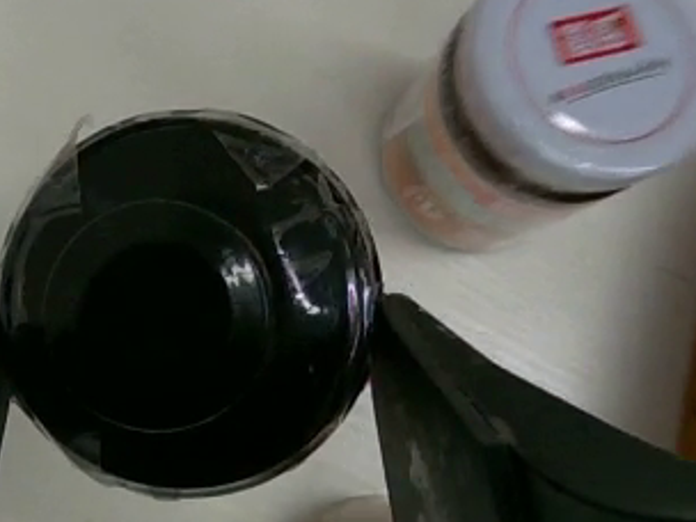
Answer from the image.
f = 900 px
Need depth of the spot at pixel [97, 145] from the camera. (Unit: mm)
It's roughly 133 millimetres from the lens.
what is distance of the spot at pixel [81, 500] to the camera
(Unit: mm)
Estimated at 266 millimetres.
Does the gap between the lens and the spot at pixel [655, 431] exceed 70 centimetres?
no
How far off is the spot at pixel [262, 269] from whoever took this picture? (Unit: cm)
About 13.1 centimetres from the camera.
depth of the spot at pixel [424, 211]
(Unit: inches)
Roughly 11.1 inches.
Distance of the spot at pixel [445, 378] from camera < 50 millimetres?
no
